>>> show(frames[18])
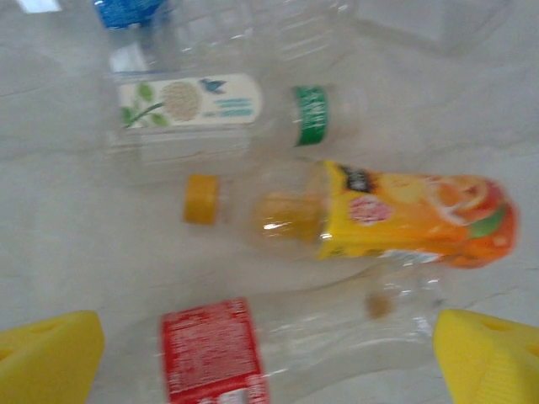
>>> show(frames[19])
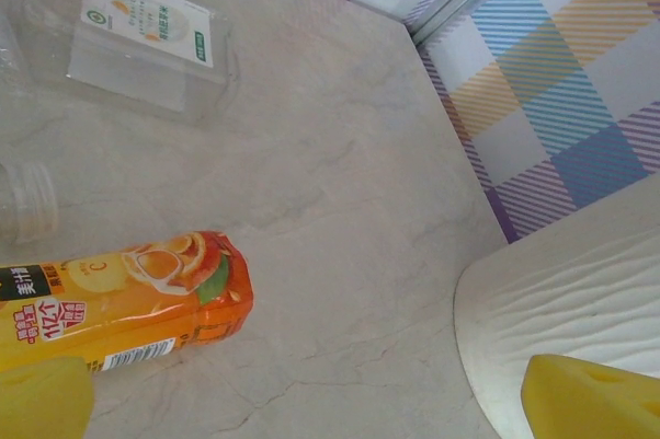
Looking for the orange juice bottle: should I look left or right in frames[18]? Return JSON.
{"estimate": "right"}

